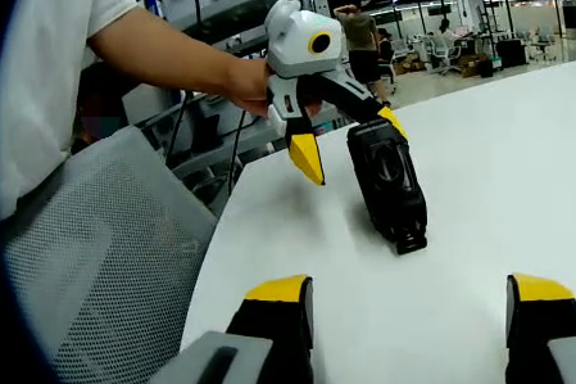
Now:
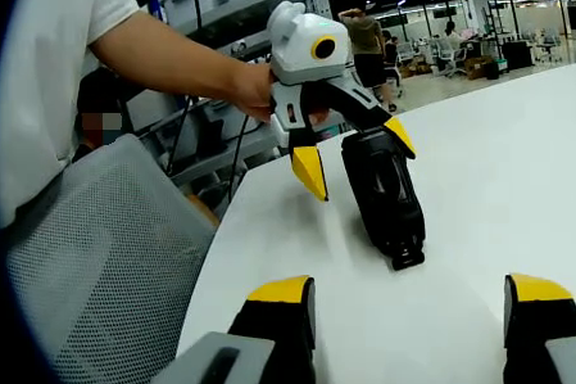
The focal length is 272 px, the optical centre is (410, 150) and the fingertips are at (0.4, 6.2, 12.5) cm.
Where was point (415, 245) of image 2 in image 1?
[419, 230]
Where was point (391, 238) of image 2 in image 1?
[395, 224]
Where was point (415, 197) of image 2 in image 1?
[417, 184]
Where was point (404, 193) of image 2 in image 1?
[408, 181]
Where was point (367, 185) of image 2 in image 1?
[372, 173]
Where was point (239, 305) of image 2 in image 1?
[237, 304]
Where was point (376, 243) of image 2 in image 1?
[380, 229]
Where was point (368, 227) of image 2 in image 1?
[372, 213]
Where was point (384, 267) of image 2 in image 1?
[386, 253]
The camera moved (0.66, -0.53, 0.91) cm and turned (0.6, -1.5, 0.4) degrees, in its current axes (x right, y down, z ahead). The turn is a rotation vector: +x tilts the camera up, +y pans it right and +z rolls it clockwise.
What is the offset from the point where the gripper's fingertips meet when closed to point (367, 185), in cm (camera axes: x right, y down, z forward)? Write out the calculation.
Same point in image 1: (372, 173)
Lens distortion: too large to triangulate
Depth ~ 19.1 cm
Right of the camera = (x - centre x) * depth / focal length = (367 - 410) * 19.1 / 272 = -3.0 cm
Down from the camera = (y - centre y) * depth / focal length = (185 - 150) * 19.1 / 272 = 2.5 cm
From the fingertips = (right, down, depth) - fingertips = (-3.0, 2.5, 19.1) - (0.4, 6.2, 12.5) = (-3.4, -3.7, 6.6) cm
If I closed now, would that point be between the fingertips? no
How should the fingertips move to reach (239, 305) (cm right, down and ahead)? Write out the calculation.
Same point in image 1: (237, 304)
Lens distortion: too large to triangulate
Depth ~ 16.6 cm
Right of the camera ~ -14.3 cm
Down from the camera ~ 12.9 cm
From the fingertips = (right, down, depth) - fingertips = (-14.3, 12.9, 16.6) - (0.4, 6.2, 12.5) = (-14.7, 6.7, 4.1) cm
If I closed now, would that point be between the fingertips? no
